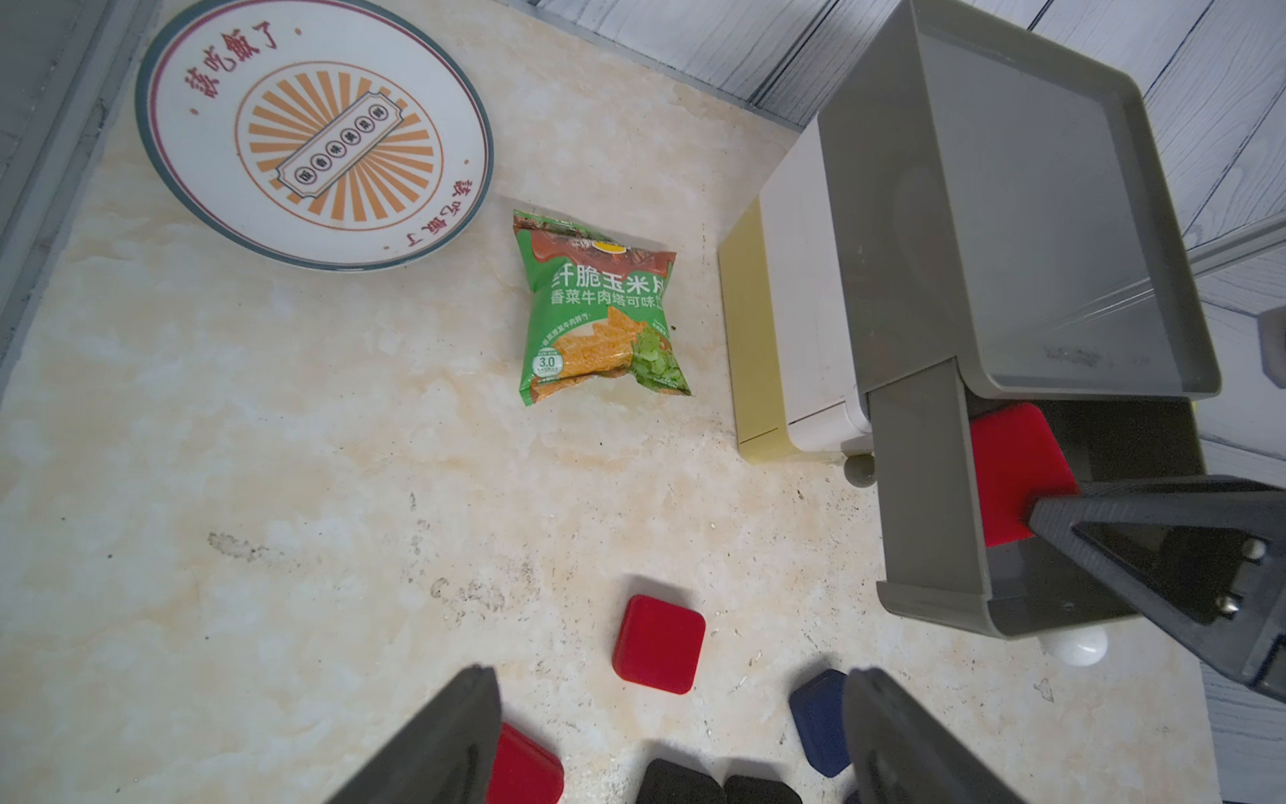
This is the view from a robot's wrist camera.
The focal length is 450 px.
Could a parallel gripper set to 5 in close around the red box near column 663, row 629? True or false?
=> True.
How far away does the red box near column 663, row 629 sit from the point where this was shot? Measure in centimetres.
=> About 31.8 cm.
